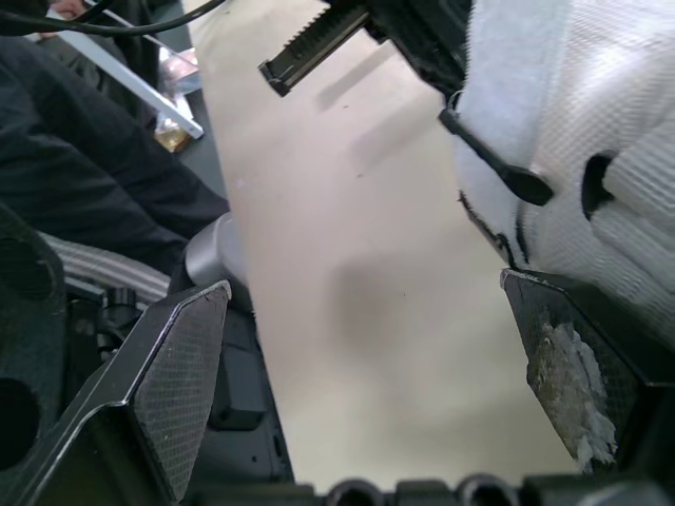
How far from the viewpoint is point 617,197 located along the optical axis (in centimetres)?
7.0

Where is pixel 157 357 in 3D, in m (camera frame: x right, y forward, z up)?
(-0.029, 0.066, -0.017)

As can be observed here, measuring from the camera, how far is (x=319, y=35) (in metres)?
0.156

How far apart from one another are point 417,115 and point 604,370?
0.137 meters

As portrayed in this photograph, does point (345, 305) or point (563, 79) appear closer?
point (563, 79)

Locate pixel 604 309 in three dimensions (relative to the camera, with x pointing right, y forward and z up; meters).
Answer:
(0.046, 0.070, -0.009)

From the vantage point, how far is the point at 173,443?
69 millimetres

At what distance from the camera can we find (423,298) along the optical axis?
0.493 ft

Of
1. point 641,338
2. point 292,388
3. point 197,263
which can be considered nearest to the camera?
point 641,338

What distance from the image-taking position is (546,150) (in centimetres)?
7.7

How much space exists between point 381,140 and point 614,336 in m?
0.136

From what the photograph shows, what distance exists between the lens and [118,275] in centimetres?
65.9

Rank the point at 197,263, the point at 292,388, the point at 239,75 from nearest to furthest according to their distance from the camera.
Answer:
1. the point at 292,388
2. the point at 239,75
3. the point at 197,263

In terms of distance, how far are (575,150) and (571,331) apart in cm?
3.2

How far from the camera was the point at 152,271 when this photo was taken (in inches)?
27.95

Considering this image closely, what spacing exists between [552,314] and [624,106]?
0.038 metres

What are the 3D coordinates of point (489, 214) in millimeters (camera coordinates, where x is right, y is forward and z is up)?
(39, 106, 10)

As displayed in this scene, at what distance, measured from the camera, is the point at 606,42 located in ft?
0.210

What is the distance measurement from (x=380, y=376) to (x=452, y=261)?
1.94 inches

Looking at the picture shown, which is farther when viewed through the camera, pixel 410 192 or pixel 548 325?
pixel 410 192

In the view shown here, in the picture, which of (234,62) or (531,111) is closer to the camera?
(531,111)

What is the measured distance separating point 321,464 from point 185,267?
0.263 m

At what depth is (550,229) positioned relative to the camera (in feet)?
0.286
